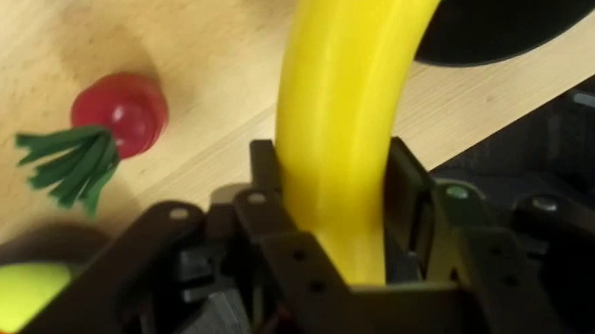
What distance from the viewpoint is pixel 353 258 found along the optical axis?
0.148 m

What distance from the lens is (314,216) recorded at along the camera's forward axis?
5.58 inches

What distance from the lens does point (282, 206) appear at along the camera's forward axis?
0.393ft

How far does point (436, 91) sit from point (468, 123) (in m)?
0.044

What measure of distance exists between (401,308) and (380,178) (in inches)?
2.34

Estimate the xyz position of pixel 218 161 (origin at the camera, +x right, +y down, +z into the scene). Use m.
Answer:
(-0.057, -0.004, 0.352)

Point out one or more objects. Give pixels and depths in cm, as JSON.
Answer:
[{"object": "yellow banana", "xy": [350, 76], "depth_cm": 12.7}]

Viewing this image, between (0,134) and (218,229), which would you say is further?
(0,134)

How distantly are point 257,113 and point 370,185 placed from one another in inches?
7.99

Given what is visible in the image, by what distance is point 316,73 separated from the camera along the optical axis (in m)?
0.129

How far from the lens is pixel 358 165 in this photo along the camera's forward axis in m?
0.138

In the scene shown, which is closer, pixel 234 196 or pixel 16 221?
pixel 234 196

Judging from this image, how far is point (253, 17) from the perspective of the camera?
0.302 metres

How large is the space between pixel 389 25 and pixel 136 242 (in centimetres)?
7.9

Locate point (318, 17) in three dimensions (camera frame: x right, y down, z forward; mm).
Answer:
(5, -38, 126)

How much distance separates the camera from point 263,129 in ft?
1.124

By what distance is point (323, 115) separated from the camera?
132 mm

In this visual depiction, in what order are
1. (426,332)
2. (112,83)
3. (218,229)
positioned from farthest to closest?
(112,83) > (218,229) > (426,332)
